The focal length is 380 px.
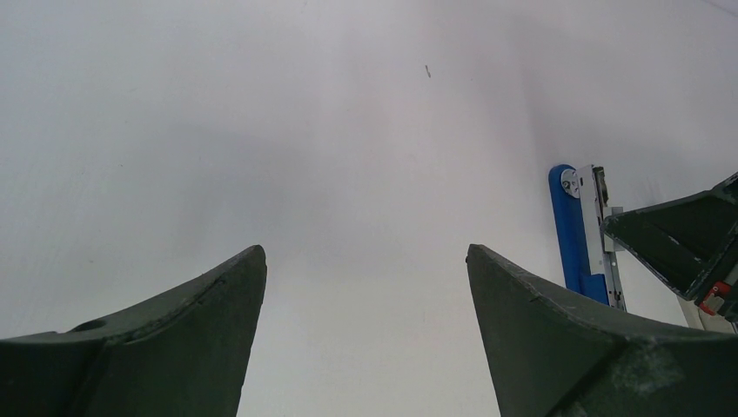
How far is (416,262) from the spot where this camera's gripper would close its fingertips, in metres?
0.13

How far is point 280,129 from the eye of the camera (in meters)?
0.27

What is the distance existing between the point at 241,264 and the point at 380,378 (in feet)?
0.50

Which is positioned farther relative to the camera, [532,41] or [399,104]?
[532,41]

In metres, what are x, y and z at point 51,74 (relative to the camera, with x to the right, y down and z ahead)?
(-0.194, -0.083, 0.225)

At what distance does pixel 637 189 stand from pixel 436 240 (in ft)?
0.82

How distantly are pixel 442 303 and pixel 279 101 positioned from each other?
0.616ft

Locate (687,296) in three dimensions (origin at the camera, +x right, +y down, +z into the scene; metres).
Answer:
(0.184, 0.050, 0.217)

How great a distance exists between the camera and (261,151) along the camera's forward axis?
25.6 centimetres

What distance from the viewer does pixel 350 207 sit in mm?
266

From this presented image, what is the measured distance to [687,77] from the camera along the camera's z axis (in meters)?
0.49

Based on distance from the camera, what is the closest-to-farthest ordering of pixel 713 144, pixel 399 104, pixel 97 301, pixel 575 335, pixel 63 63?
1. pixel 575 335
2. pixel 97 301
3. pixel 63 63
4. pixel 399 104
5. pixel 713 144

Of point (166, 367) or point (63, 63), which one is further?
point (63, 63)

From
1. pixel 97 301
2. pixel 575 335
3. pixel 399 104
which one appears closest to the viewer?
pixel 575 335

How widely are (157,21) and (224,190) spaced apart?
0.13 m

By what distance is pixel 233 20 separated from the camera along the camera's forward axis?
0.28m

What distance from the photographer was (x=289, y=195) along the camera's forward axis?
0.25 metres

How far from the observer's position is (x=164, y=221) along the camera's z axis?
0.727 ft

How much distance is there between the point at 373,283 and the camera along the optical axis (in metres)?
0.26

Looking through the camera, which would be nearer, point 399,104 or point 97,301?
point 97,301

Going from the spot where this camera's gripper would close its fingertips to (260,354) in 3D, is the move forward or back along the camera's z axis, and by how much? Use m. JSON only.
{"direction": "forward", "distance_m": 0.068}

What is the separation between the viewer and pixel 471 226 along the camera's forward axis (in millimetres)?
297

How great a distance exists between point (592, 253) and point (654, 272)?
0.06 m

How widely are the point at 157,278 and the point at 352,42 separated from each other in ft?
0.76

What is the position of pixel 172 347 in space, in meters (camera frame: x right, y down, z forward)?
(-0.042, 0.029, 0.079)

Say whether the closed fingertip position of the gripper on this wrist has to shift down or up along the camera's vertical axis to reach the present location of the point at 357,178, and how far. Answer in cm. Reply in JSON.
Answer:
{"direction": "up", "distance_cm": 4.2}

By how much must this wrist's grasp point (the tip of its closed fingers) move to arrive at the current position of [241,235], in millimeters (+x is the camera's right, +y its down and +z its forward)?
(-79, -2, 85)
